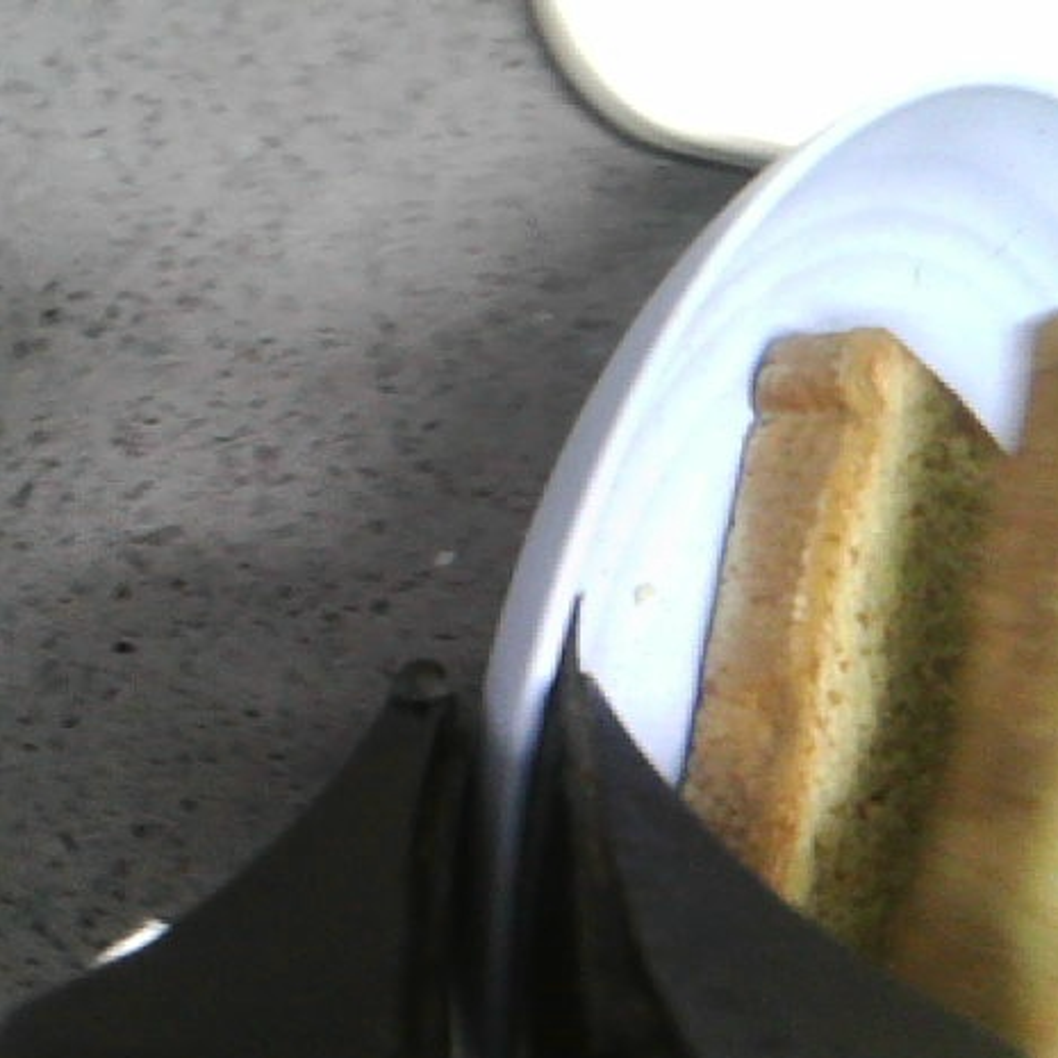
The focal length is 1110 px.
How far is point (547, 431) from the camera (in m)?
0.199
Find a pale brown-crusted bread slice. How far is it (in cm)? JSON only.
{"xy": [822, 717], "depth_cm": 15.5}
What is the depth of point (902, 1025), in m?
0.062
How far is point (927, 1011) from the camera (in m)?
0.064
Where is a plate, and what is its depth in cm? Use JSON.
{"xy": [954, 215], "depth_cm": 19.3}
